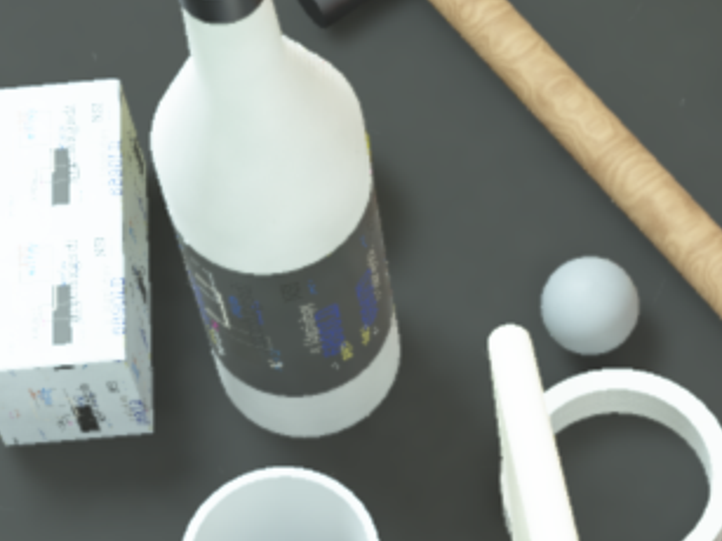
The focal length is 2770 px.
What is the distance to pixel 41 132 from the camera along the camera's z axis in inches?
44.37

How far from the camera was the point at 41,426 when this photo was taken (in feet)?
3.712

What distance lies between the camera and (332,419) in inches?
44.33

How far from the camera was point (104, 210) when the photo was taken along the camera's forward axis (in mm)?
1109

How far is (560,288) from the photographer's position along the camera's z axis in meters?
1.118
